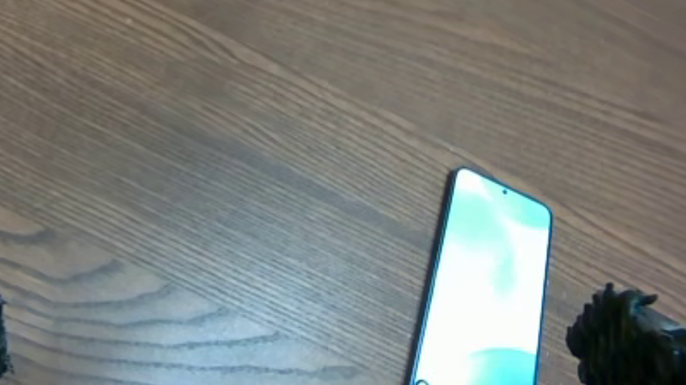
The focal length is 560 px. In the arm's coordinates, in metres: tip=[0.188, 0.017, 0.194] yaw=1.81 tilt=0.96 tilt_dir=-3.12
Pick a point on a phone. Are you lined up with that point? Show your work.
Phone: pixel (473, 368)
Where the gripper would land if lowered straight down: (144, 378)
Offset right in the picture ≈ 0.180 m
Offset up in the picture ≈ 0.010 m
Picture right, in the arm's axes = (cos(yaw), sin(yaw)) = (cos(1.81), sin(1.81)) = (-0.237, 0.972)
Picture up, in the arm's axes = (-sin(yaw), cos(yaw)) = (-0.972, -0.237)
Move = offset right × picture right + offset up × picture up = 0.180 × (-0.237, 0.972) + 0.010 × (-0.972, -0.237) = (-0.052, 0.173) m
New position = tip + move = (0.188, 0.017) + (-0.052, 0.173) = (0.136, 0.190) m
Length of the move = √((-0.052)² + 0.173²) = 0.181 m
Lined up (within 0.02 m)? 0.181 ≥ 0.02, so no
